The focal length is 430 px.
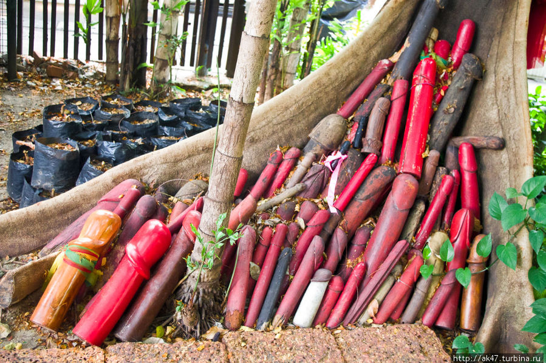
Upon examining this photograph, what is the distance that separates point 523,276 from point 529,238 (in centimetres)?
21

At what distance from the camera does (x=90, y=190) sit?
8.17 feet

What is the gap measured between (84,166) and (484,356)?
2.70 metres

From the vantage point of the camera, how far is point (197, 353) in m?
1.78

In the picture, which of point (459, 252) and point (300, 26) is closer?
point (459, 252)

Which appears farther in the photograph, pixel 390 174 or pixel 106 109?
pixel 106 109

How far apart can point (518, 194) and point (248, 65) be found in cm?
143

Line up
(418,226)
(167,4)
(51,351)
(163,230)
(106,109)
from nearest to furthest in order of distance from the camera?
(51,351) → (163,230) → (418,226) → (106,109) → (167,4)

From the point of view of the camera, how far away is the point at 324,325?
2133 millimetres

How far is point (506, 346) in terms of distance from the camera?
2.12m

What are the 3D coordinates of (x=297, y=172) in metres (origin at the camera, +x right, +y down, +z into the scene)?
(0.15, -0.05, 2.64)

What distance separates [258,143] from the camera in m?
2.83

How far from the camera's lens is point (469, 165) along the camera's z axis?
2512 millimetres

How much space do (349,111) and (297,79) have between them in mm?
4005

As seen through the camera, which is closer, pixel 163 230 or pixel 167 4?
pixel 163 230

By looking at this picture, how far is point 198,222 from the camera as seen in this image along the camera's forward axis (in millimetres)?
2062

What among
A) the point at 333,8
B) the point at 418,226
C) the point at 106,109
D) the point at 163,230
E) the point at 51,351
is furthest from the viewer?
the point at 333,8

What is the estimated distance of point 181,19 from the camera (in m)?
10.5

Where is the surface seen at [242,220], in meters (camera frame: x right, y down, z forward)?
(-0.16, 0.20, 2.23)

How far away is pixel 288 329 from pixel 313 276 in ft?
0.99

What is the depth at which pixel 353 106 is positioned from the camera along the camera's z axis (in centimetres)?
289

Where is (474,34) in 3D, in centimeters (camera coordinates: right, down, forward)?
(136, -99, 293)

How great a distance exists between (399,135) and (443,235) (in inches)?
29.2
